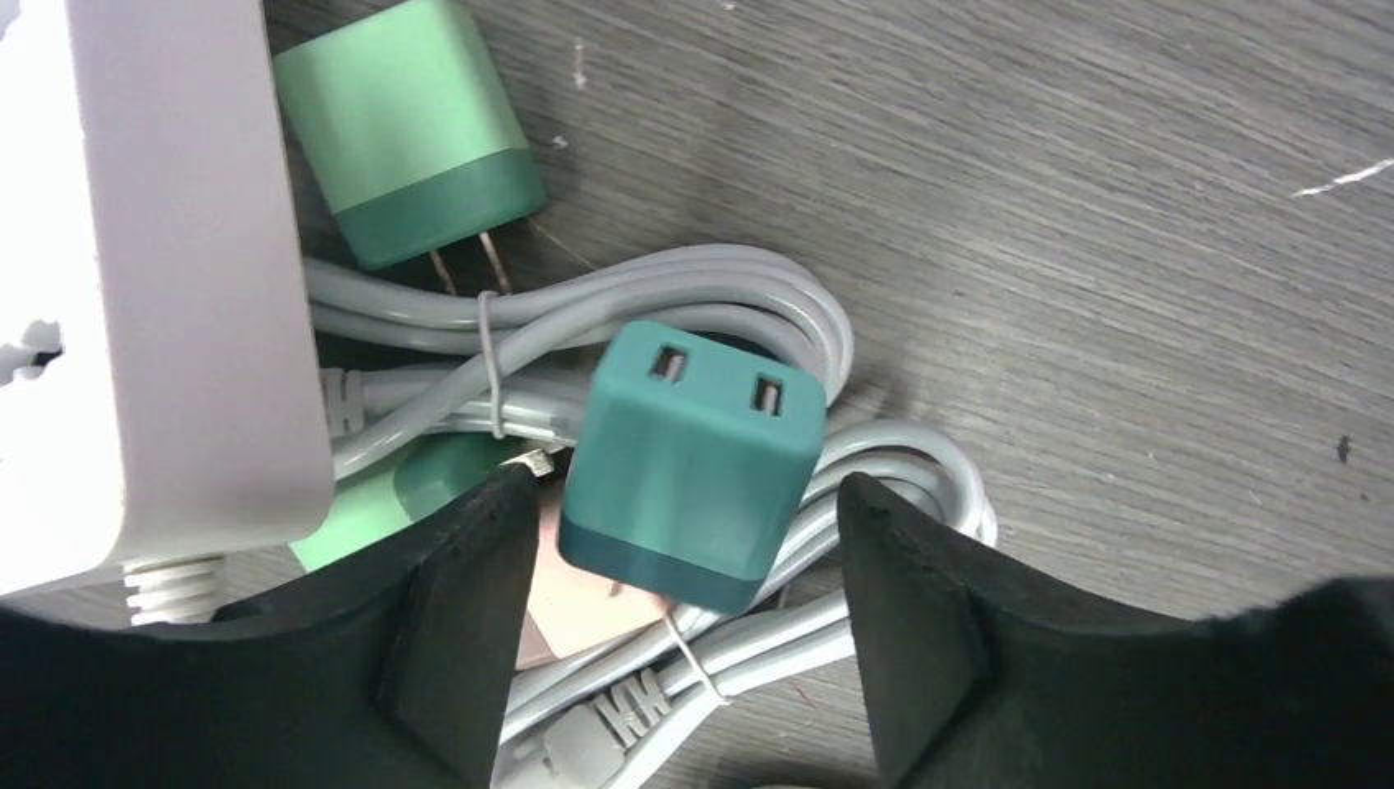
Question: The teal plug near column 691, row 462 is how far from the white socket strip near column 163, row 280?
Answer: 82 mm

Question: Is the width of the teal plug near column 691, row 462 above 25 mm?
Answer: Yes

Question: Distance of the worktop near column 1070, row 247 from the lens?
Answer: 176 mm

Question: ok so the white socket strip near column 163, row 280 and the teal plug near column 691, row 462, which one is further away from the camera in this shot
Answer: The teal plug

